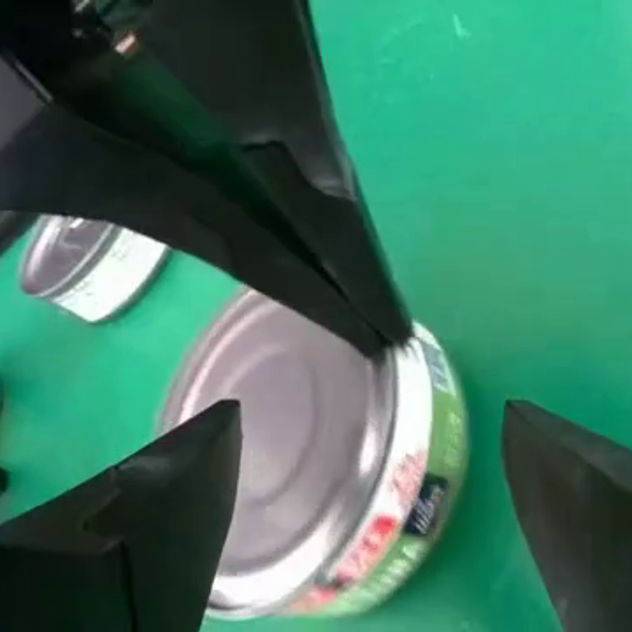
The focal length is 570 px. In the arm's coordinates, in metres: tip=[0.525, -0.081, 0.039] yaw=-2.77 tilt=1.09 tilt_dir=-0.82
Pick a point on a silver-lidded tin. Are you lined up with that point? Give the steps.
Silver-lidded tin: at (313, 466)
Going straight down, the gripper lands at: (397, 432)
Offset right in the image ~ -0.021 m
Offset up in the image ~ -0.001 m
Image right, in the arm's axes = (cos(yaw), sin(yaw)) = (cos(-2.77), sin(-2.77)) = (-0.932, -0.363)
Image up, in the arm's axes = (-sin(yaw), cos(yaw)) = (0.363, -0.932)
Move = offset right * image right + offset up * image up = -0.021 * (-0.932, -0.363) + (-0.001) * (0.363, -0.932) = (0.019, 0.009) m
Target = tip + move = (0.525, -0.081) + (0.019, 0.009) = (0.544, -0.072) m
Distance to move = sqrt(0.019**2 + 0.009**2) = 0.021 m
Lined up (within 0.02 m)? 0.021 >= 0.02, so no
